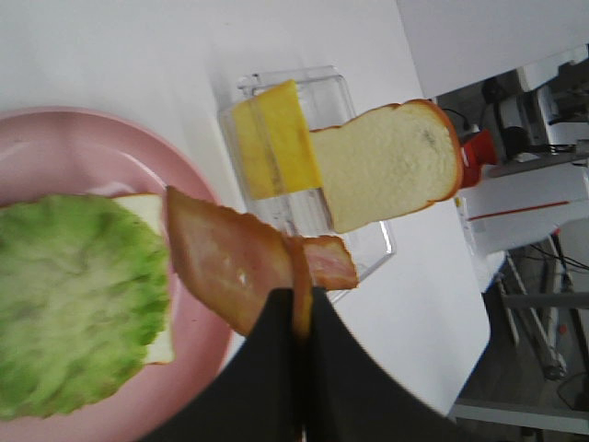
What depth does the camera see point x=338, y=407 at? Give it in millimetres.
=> approx. 67 millimetres
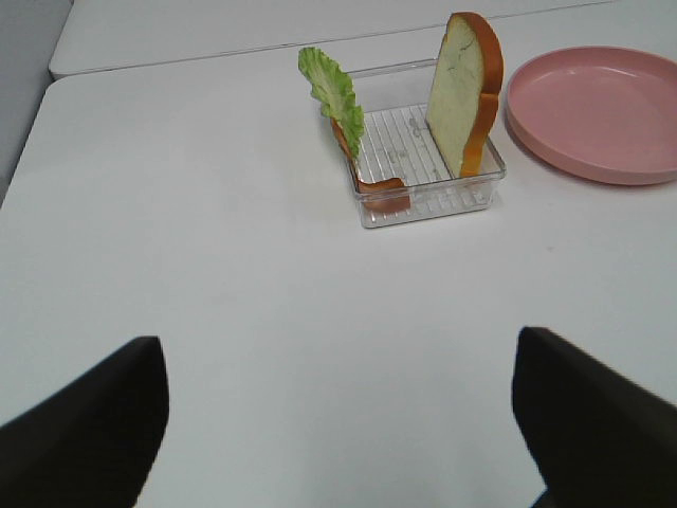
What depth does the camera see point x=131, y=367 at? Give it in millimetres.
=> approx. 101 millimetres
